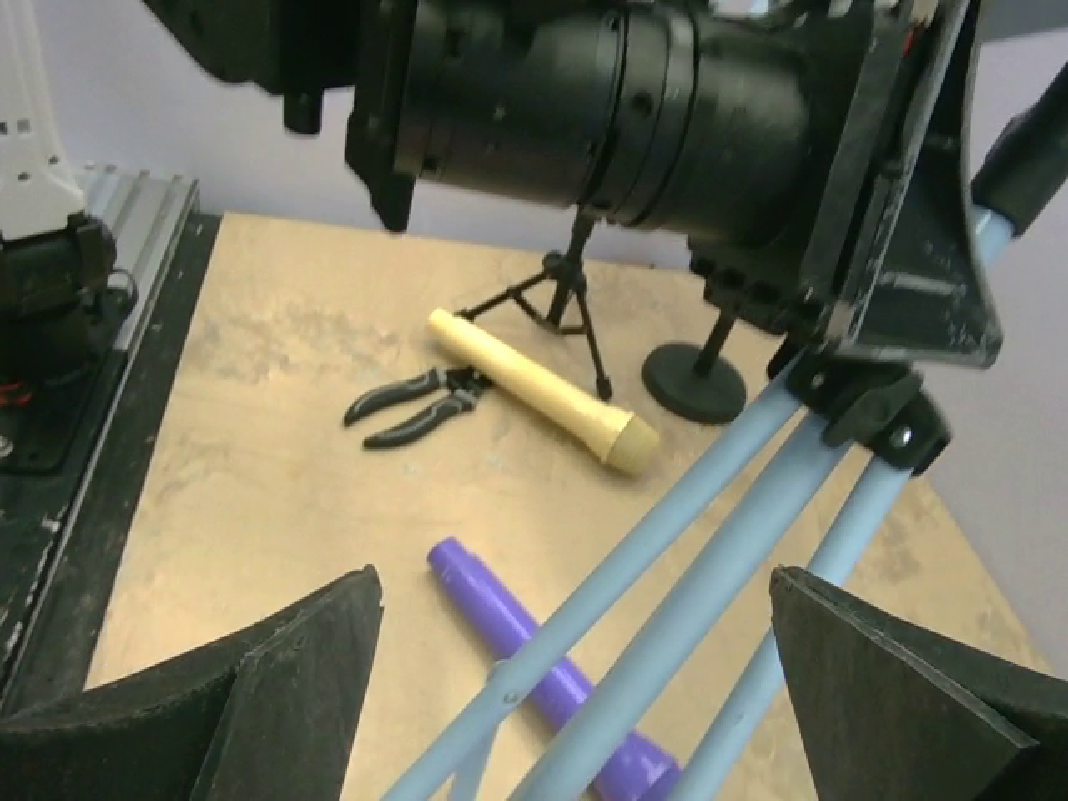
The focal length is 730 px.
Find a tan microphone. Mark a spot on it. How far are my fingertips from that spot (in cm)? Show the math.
Where the fingertips would meet: pixel (575, 588), depth ≈ 14.6 cm
Tan microphone: pixel (611, 429), depth ≈ 59.8 cm
Forward = object depth - fingertip depth = 59.8 - 14.6 = 45.2 cm
Right of the fingertips ≈ 2.3 cm
Down from the fingertips ≈ -1.9 cm
Total distance = √(forward² + right² + down²) = √(45.2² + 2.3² + (-1.9)²) = 45.3 cm
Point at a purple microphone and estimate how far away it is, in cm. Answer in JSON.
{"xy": [488, 599], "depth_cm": 46.7}
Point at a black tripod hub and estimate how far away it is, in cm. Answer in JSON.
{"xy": [561, 271], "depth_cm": 66.5}
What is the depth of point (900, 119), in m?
0.188
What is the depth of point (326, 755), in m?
0.112
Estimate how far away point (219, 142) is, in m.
0.723
